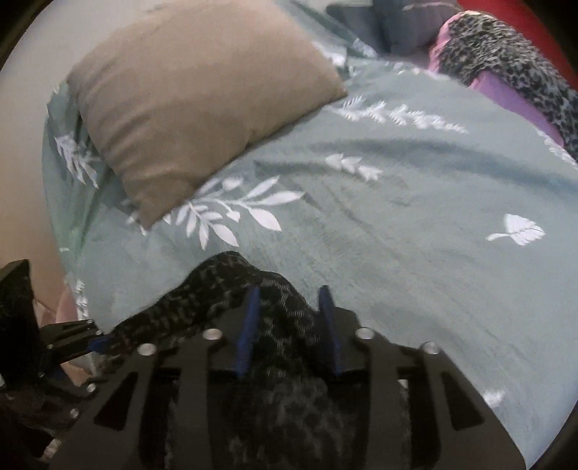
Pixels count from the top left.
depth of pixel (275, 186) (mm) = 235
range to pixel (394, 281) (mm) = 147
direct distance pixel (287, 277)–pixel (97, 263) (mm) = 264
